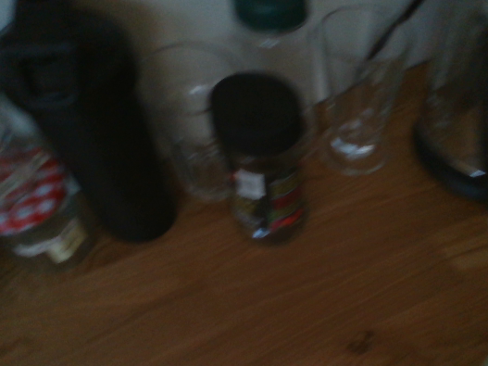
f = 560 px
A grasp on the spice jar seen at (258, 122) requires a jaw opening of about 4.9 centimetres.
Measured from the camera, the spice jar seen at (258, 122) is 35.3 centimetres away.
